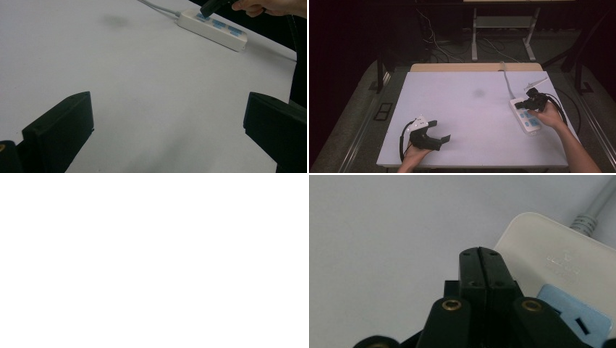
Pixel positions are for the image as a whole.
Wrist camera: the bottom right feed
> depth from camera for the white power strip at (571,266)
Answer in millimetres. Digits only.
120
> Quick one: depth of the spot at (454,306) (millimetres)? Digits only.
70
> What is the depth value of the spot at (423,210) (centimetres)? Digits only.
17.4
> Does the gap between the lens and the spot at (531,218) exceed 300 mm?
No
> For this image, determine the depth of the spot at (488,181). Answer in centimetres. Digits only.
17.3
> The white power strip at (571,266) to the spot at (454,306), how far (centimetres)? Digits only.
7.6
